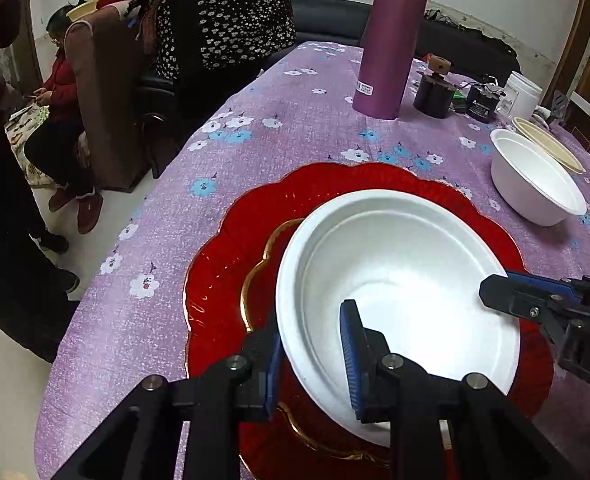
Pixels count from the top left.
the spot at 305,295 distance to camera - 12.6 centimetres
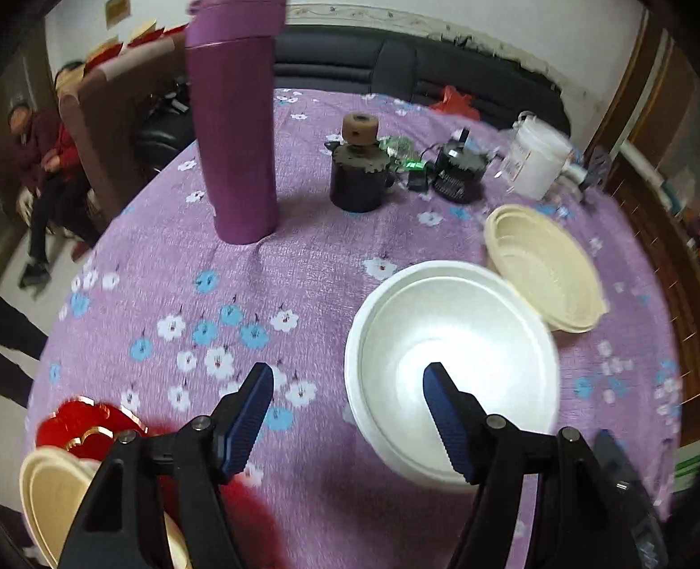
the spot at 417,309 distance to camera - 19.5 centimetres
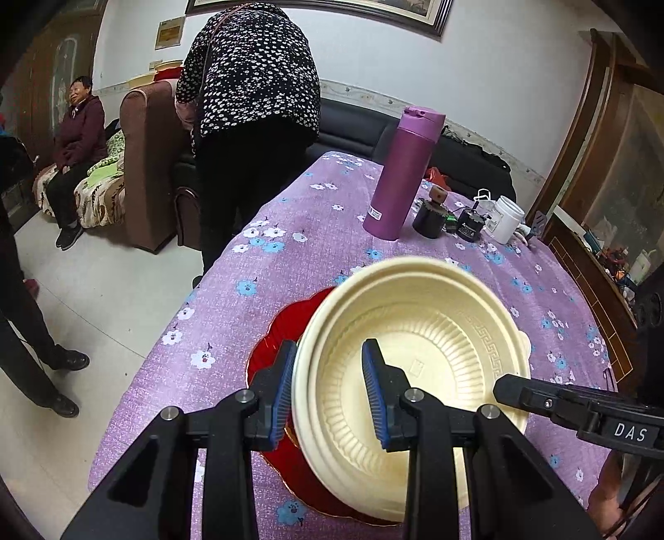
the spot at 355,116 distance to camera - 132.8 centimetres
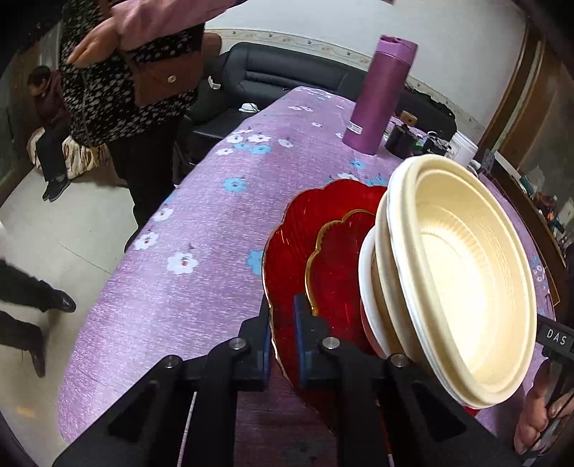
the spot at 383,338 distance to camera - 7.4 centimetres
